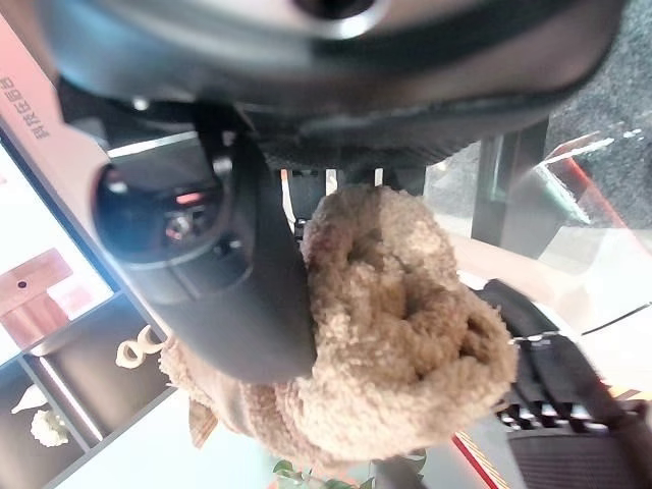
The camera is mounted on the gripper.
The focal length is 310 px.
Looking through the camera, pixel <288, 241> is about 2.9 inches away.
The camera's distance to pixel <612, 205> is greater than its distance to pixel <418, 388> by 8.3 inches.
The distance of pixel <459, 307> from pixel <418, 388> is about 1.1 inches.
